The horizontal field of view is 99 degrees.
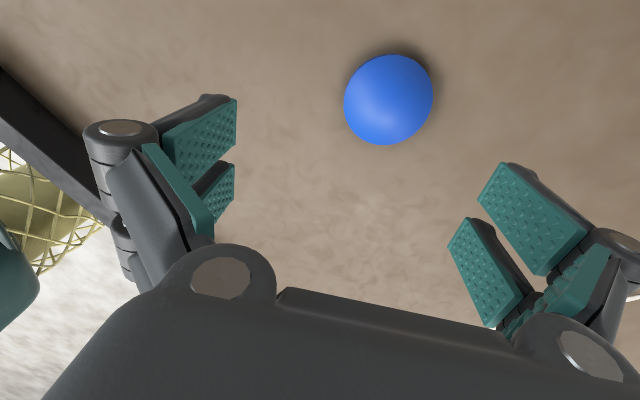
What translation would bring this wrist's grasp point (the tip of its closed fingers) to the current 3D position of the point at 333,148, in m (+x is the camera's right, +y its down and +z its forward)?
(0.000, -0.054, 0.204)

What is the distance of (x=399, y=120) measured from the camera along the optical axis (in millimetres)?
271

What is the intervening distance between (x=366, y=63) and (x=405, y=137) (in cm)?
8.6

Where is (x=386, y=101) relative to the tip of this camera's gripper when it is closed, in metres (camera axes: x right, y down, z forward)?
(0.047, -0.085, 0.133)

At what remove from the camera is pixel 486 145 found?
12.22 inches

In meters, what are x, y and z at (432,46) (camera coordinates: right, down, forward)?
(0.108, -0.148, 0.264)

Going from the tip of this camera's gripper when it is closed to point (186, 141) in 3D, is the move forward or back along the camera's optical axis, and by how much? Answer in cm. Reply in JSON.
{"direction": "back", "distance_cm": 4.7}

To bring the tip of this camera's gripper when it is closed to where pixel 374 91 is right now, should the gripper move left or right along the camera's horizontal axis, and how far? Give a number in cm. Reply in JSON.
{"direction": "right", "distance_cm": 3.6}

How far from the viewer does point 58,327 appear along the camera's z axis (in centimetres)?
227.5

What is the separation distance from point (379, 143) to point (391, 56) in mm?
86

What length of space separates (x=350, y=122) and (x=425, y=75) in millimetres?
83

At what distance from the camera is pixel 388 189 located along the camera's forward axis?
35.4 centimetres

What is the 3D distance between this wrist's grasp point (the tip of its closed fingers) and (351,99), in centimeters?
17.6

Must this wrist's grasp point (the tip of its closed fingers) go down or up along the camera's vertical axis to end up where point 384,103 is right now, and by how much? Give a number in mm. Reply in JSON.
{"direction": "up", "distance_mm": 83}

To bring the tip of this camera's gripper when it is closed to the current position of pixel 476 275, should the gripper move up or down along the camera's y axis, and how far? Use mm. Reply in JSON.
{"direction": "down", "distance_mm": 41}

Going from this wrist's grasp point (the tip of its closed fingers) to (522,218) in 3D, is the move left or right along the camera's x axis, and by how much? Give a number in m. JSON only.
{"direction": "right", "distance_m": 0.056}

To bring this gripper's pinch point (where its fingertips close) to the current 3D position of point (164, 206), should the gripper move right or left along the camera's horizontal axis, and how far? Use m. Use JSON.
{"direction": "left", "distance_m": 0.046}

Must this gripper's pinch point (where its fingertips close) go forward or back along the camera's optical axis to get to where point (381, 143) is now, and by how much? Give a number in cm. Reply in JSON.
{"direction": "forward", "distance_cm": 17.5}

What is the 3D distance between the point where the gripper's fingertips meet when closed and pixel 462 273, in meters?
0.065

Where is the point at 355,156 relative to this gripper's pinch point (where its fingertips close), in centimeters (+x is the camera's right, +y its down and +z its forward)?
(2.7, -4.4, 20.6)
